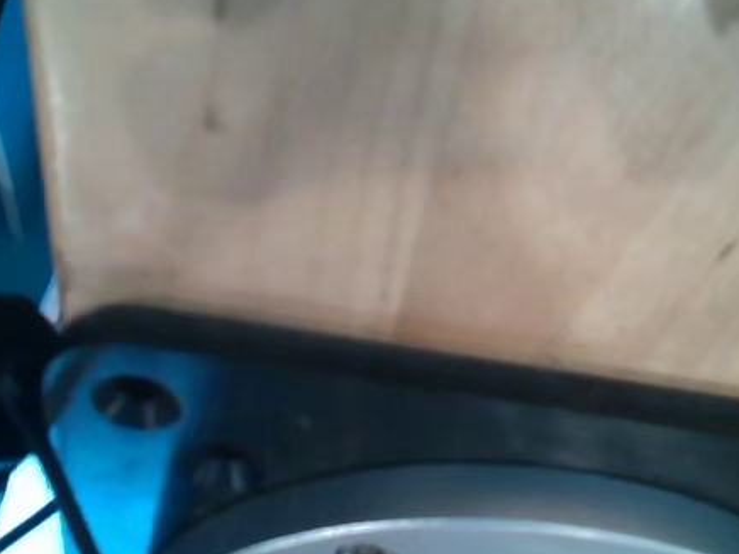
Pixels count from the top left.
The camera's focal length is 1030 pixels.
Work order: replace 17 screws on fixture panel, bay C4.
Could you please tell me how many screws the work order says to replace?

The work order says to replace 17 screws.

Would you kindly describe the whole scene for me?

This is a blurry close-up of a pale brown, wood-like surface with streaks and a few dark marks. Below it is a dark plate with holes, lit blue on one side, and a rounded grey part in front of it. Some dark, thin shapes and a bright patch show at the lower left.

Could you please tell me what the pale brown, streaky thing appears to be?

A wooden board

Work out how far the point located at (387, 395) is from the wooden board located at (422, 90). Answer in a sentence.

The actual distance between the point located at (387, 395) and the wooden board located at (422, 90) is close to 4.3 centimetres.

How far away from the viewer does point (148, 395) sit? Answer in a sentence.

The depth of point (148, 395) is 13.3 centimetres.

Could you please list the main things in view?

Wooden surface, dark plate with holes, rounded grey part

